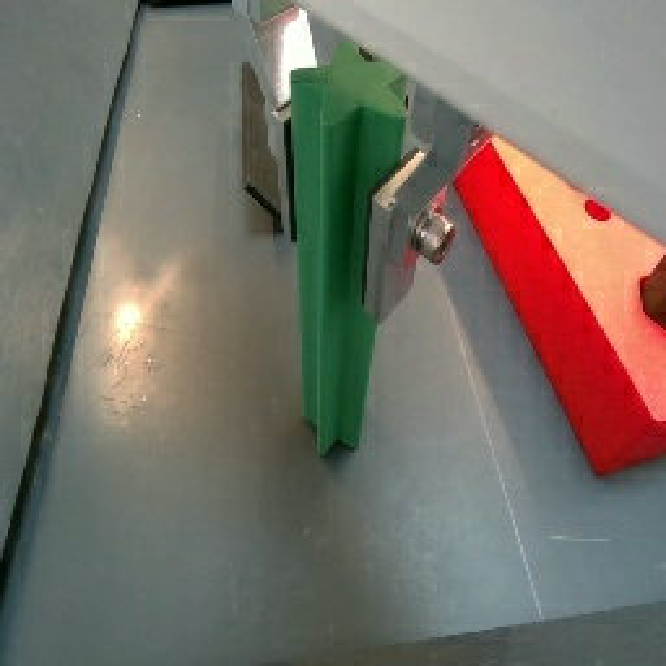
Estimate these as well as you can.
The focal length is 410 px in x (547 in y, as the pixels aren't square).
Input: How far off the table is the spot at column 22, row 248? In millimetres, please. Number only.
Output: 30
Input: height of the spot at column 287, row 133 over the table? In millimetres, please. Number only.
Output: 125
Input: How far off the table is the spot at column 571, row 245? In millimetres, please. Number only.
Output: 50
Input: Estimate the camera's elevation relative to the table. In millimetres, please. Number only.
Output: 210
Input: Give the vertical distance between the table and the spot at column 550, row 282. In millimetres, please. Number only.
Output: 35
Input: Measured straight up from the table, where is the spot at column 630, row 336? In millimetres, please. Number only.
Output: 49
